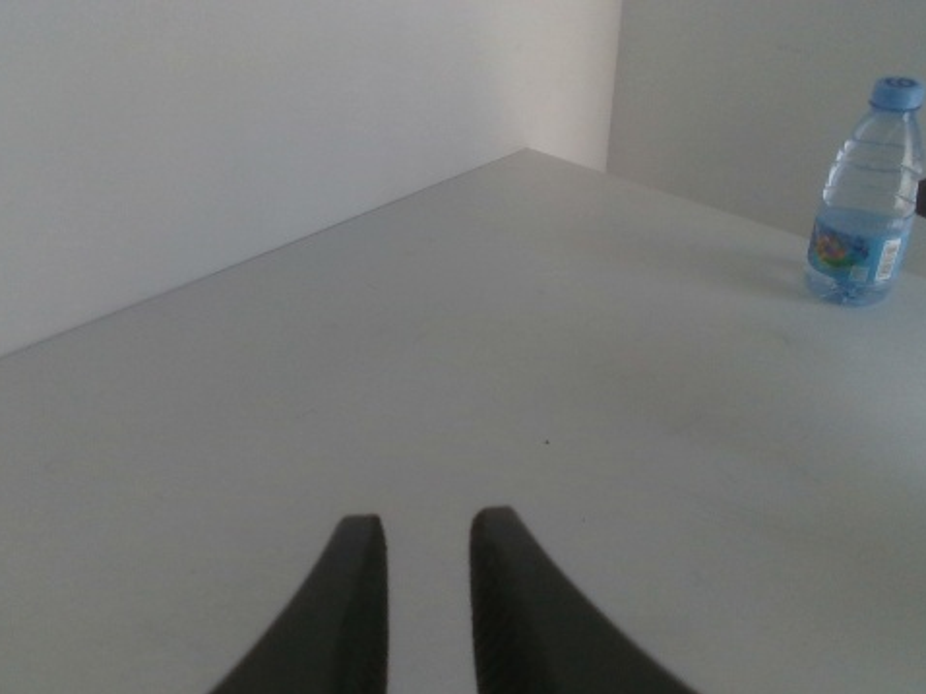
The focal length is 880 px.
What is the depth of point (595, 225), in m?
0.806
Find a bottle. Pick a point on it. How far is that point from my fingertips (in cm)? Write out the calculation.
Where the fingertips would meet: pixel (440, 575), depth ≈ 11.9 cm
Bottle: pixel (864, 216), depth ≈ 62.1 cm
Forward = object depth − fingertip depth = 62.1 − 11.9 = 50.2 cm
Right of the fingertips ≈ 31.5 cm
Down from the fingertips ≈ -12.3 cm
Straight-line distance = √(forward² + right² + down²) = √(50.2² + 31.5² + (-12.3)²) = 60.5 cm
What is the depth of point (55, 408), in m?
0.610
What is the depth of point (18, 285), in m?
0.641
